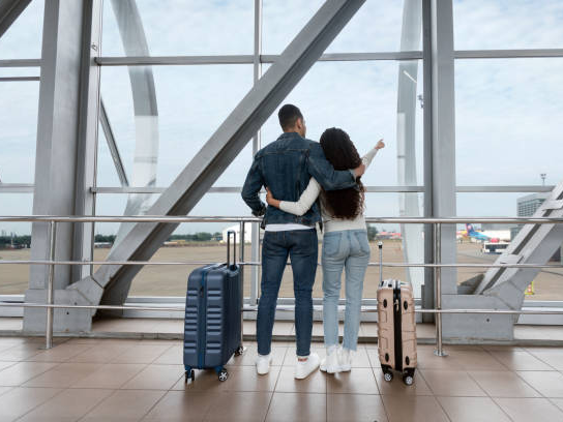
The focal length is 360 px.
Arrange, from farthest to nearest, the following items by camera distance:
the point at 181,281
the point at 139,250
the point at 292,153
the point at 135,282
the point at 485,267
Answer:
the point at 181,281, the point at 135,282, the point at 139,250, the point at 485,267, the point at 292,153

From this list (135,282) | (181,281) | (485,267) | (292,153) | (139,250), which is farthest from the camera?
(181,281)

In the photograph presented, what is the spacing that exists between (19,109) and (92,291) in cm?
232

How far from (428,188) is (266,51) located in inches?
85.6

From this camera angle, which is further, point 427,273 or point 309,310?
point 427,273

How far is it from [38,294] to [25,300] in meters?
0.13

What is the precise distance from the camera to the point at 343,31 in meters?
3.73

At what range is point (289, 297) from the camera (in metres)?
3.61

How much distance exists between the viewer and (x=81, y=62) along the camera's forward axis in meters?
3.60

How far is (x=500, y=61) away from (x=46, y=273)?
4.75 metres

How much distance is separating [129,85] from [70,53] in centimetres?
60

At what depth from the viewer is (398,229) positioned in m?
3.74

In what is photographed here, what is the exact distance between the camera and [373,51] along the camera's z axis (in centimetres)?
372

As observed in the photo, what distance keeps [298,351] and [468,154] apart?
2832mm

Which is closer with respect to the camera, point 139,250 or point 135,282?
point 139,250

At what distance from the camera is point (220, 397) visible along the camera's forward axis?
1789 mm

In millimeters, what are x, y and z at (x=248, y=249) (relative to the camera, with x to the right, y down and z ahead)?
(-312, 376, 3536)

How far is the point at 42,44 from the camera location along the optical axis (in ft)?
10.5

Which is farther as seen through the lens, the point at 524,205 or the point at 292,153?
the point at 524,205

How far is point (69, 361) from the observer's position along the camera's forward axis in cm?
235

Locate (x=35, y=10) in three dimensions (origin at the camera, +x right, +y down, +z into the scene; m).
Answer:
(-2.69, -2.19, 4.09)

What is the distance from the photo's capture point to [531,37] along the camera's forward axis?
12.2ft

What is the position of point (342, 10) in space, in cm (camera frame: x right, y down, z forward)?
(50, -165, 297)
